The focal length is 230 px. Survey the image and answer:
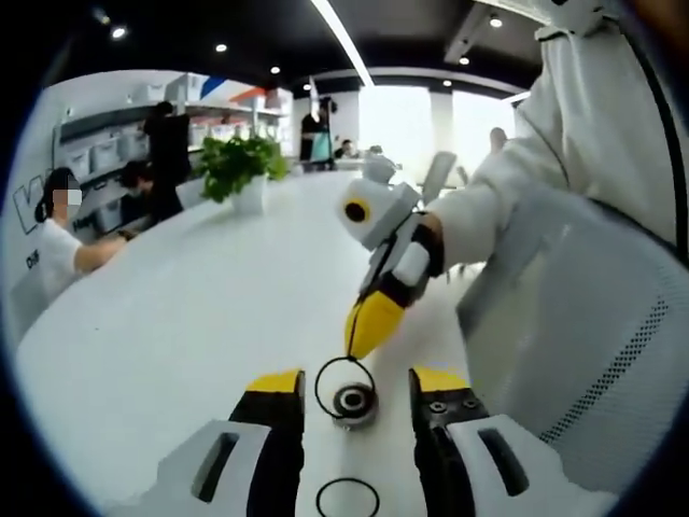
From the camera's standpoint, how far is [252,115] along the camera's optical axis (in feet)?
8.79

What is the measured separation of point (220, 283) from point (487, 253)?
0.41 m

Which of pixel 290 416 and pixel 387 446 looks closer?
pixel 290 416

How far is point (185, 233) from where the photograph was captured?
2.041 feet

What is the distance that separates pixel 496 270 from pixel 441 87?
5465 millimetres

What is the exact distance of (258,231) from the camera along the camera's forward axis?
0.57 meters

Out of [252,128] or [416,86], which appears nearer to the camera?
[252,128]

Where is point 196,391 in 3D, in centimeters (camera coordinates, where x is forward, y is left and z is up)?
(16.7, 15.9, -13.1)

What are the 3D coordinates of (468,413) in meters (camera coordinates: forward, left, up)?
(0.061, -0.042, -0.053)

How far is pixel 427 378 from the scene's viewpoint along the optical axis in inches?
3.55

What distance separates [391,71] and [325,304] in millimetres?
5026

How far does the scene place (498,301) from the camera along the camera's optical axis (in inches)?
9.18

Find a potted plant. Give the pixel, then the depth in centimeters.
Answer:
[242,162], 61.3 centimeters

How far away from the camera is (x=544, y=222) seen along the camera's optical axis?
7.15 inches

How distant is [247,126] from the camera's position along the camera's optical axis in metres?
2.70

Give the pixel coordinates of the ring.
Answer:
[322, 379]

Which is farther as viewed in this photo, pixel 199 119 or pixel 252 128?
pixel 252 128

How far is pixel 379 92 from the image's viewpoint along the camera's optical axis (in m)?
3.99

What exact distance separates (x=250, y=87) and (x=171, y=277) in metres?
4.26
